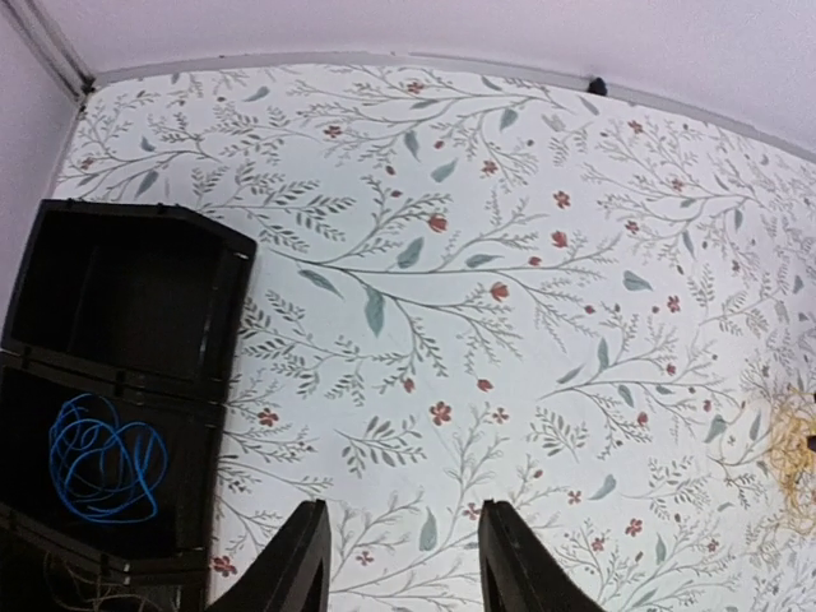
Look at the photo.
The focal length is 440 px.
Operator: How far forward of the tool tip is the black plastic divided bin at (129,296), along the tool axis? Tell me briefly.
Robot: About 0.224m, forward only.
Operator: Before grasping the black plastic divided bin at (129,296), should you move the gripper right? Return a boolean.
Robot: false
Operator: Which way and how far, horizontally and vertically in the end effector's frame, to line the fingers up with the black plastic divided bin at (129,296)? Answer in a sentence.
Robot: The gripper should go 0.232m to the left and 0.046m down.
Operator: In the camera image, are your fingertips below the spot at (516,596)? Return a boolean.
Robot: False.
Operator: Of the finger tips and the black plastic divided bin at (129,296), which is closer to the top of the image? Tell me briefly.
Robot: The black plastic divided bin at (129,296) is closer to the top edge than the finger tips.
